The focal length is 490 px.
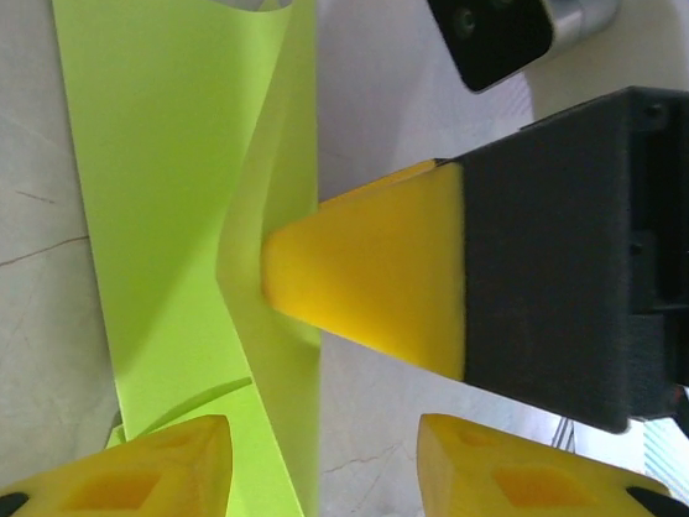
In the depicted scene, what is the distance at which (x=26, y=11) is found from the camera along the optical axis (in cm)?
8.5

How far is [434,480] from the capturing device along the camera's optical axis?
0.274ft

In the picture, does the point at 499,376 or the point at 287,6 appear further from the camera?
the point at 287,6

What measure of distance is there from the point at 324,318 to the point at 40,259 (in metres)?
0.05

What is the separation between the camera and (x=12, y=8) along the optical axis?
83 millimetres

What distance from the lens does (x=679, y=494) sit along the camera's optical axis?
1.881 feet

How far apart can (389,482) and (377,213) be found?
6.15 inches

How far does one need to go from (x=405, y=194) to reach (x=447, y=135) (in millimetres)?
208

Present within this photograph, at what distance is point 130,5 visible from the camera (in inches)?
4.05

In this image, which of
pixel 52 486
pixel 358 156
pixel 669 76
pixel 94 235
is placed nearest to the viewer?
pixel 52 486

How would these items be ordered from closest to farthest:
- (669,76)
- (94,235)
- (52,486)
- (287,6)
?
1. (52,486)
2. (94,235)
3. (669,76)
4. (287,6)

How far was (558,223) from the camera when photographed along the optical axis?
76 millimetres

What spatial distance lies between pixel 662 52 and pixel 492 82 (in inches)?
1.62

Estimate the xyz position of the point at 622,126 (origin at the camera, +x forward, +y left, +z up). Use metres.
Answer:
(0.074, -0.041, 0.020)

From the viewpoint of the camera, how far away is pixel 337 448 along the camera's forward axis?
16.8 cm

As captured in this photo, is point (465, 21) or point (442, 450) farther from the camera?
point (465, 21)

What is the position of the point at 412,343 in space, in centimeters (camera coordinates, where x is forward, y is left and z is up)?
(7.9, -1.1, -1.4)

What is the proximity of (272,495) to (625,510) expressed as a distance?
0.309ft

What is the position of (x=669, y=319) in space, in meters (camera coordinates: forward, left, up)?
(0.098, -0.064, -0.012)

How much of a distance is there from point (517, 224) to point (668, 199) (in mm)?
40

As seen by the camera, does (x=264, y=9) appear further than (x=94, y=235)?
Yes

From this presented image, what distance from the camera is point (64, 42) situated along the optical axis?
0.09m

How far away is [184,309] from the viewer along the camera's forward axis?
0.11 metres
